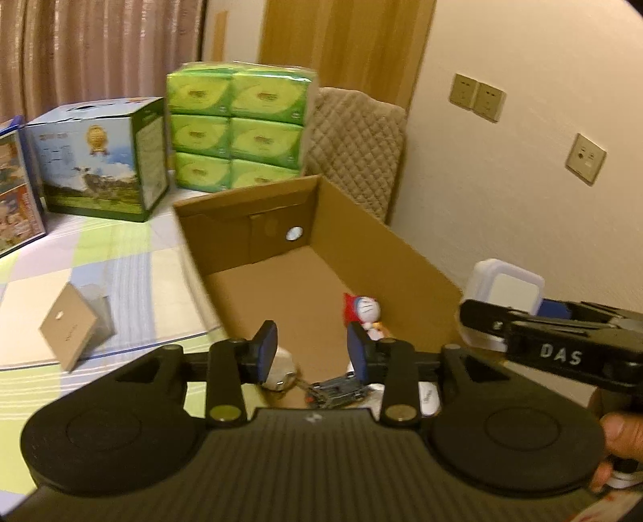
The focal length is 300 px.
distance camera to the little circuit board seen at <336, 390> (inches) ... 11.3
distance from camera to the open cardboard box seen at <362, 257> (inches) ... 15.3
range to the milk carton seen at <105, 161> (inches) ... 15.2
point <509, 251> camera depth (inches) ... 25.8
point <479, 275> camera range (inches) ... 7.1
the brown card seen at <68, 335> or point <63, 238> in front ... brown card seen at <68, 335>
